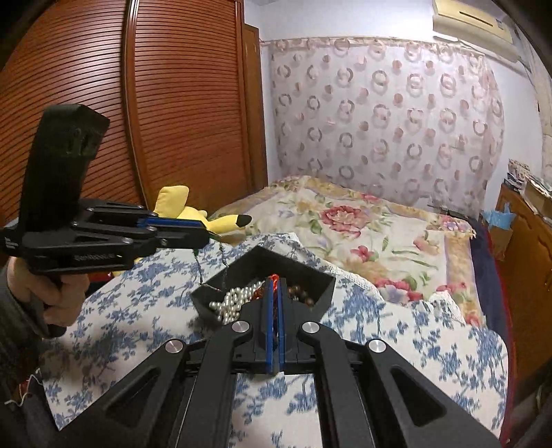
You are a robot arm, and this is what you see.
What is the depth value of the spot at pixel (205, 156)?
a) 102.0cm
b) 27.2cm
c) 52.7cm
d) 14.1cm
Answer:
a
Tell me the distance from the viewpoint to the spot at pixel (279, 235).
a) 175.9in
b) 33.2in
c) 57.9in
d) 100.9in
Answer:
b
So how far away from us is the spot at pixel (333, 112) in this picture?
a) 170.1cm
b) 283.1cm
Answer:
a
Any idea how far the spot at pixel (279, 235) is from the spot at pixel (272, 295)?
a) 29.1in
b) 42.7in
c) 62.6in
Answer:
a
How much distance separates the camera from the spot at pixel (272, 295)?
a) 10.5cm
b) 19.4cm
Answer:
a
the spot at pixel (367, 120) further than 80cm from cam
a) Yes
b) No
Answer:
a
